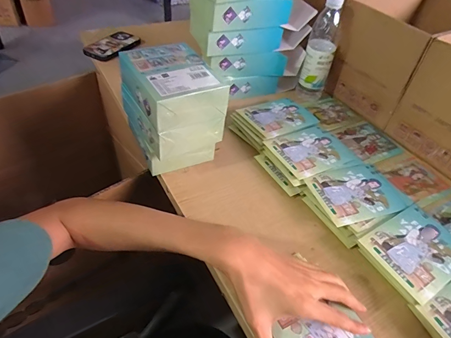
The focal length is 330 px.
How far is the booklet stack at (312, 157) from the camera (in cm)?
61.5
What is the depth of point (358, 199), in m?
0.543
